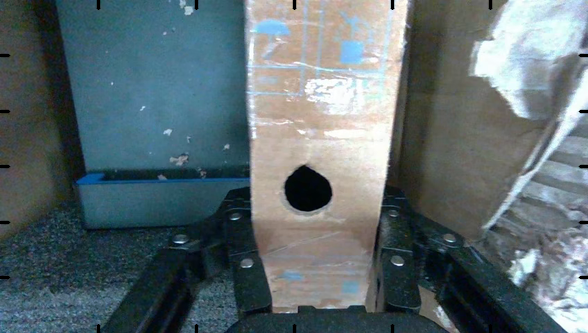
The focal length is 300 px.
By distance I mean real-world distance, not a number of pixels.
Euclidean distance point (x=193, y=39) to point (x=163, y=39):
0.024m.
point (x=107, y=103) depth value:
0.249m.
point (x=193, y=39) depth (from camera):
0.242m.
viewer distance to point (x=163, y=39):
0.240m.
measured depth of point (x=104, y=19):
0.232m.
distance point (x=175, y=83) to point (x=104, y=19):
0.069m.
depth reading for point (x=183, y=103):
0.255m.
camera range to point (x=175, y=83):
0.250m.
